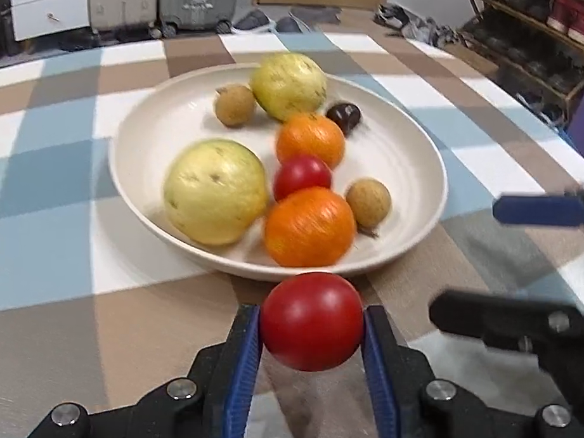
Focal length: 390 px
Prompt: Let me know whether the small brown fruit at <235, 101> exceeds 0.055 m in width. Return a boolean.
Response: false

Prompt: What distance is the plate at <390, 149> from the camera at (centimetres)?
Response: Maybe 28.6 cm.

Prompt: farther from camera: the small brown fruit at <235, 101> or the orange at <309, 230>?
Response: The small brown fruit is deeper.

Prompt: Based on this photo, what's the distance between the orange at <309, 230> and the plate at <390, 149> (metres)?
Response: I get 0.142 m.

